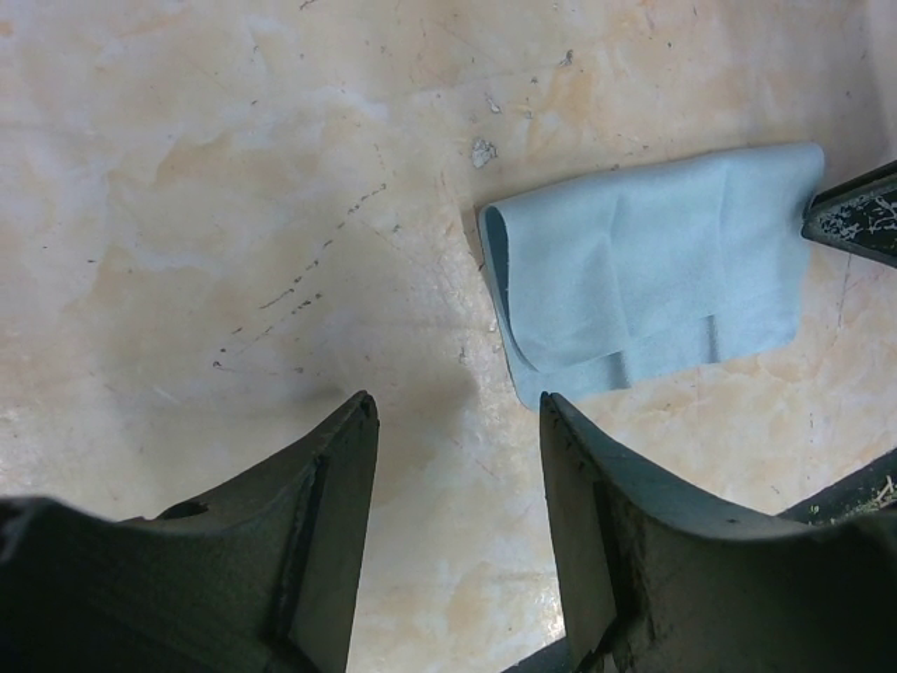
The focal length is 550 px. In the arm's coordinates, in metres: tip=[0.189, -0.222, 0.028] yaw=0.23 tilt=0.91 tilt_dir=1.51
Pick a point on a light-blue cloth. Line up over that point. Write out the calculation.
Light-blue cloth: pixel (637, 274)
Going straight down, the gripper lands at: (439, 399)
Error right in the image ≈ 0.070 m
Error up in the image ≈ 0.040 m
Image right, in the arm's axes = (cos(yaw), sin(yaw)) = (cos(0.23), sin(0.23)) = (0.974, 0.228)
Image up, in the arm's axes = (-sin(yaw), cos(yaw)) = (-0.228, 0.974)
Move = error right * image right + error up * image up = 0.070 * (0.974, 0.228) + 0.040 * (-0.228, 0.974) = (0.059, 0.055) m
New position = tip + move = (0.189, -0.222) + (0.059, 0.055) = (0.248, -0.167) m
Distance to move = sqrt(0.059^2 + 0.055^2) = 0.081 m
Lined up to begin with (within 0.02 m)? 0.081 >= 0.02, so no
